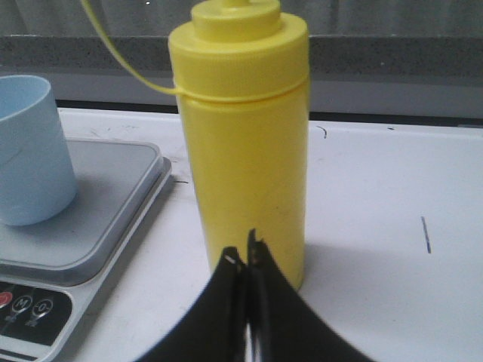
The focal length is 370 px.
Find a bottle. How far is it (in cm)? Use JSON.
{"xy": [238, 56], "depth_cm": 14.1}
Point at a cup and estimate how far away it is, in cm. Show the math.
Pixel: (38, 177)
Opposite edges: (38, 77), (38, 222)
Size in pixels = 222 - 77 = 145 px
Actual size ≈ 9.7 cm
Distance from the camera = focal length × actual size / size in pixels = 370 × 9.7 / 145 = 24.8 cm
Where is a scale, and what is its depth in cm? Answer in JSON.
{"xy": [57, 260], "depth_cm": 23.3}
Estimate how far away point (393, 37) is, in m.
0.35
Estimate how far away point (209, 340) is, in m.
0.07
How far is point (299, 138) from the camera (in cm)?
16.9
